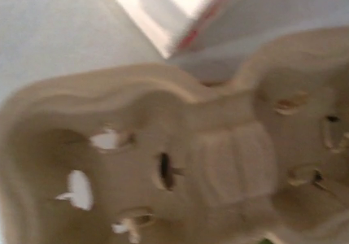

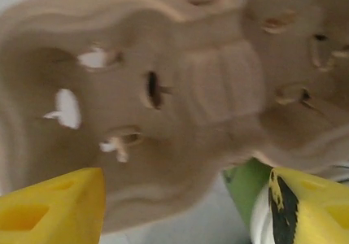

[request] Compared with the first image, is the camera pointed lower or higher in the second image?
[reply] Lower.
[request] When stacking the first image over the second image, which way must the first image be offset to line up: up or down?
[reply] Up.
